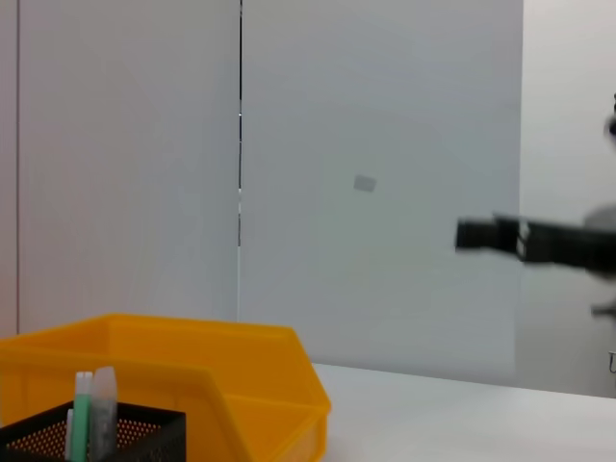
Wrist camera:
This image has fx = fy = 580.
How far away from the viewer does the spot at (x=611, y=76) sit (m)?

2.171 m

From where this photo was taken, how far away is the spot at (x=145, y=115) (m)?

0.681 m

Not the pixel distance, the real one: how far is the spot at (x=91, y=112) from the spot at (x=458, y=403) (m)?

0.508 m

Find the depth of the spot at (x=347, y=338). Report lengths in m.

0.826 m

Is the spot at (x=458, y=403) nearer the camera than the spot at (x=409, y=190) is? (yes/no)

Yes

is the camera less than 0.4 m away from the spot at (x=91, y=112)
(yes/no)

No

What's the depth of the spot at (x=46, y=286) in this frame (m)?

0.555 m

